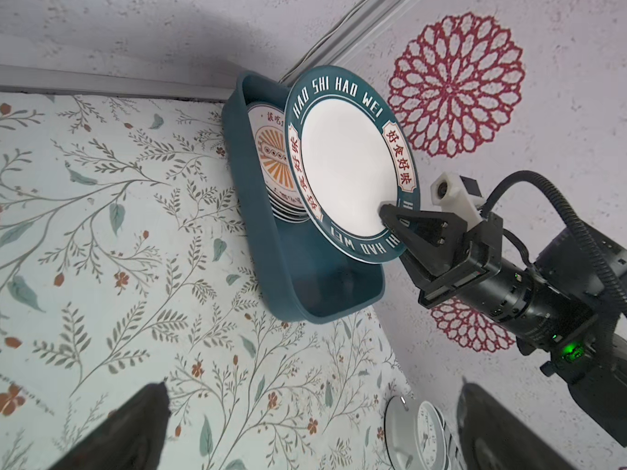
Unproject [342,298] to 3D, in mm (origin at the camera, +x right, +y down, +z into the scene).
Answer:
(48, 101, 535)

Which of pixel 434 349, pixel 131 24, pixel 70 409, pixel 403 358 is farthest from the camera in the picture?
pixel 403 358

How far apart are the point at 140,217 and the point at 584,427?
2.544 ft

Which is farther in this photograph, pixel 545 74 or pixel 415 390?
pixel 415 390

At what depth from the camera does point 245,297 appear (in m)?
0.399

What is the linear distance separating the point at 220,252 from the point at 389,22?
1.524 feet

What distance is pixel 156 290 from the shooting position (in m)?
0.318

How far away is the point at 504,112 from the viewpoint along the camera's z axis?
488 mm

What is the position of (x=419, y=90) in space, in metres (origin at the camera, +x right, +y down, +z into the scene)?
(0.187, -0.241, 0.540)

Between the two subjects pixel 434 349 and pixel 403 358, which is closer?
pixel 434 349

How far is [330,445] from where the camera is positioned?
426 millimetres

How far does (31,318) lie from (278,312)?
9.44 inches

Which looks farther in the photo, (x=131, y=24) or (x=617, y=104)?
(x=617, y=104)

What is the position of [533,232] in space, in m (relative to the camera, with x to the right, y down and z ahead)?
(0.365, -0.005, 0.514)

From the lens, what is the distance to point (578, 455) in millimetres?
574

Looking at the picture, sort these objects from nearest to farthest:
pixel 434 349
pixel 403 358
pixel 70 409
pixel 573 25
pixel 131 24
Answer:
pixel 70 409, pixel 131 24, pixel 573 25, pixel 434 349, pixel 403 358

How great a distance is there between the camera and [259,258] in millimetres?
405

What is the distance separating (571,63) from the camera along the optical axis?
0.432 meters

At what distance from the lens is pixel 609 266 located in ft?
0.845

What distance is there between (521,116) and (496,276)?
1.052ft

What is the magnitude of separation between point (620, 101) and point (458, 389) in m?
0.543

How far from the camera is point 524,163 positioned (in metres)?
0.493

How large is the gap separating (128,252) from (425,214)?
30.2 cm
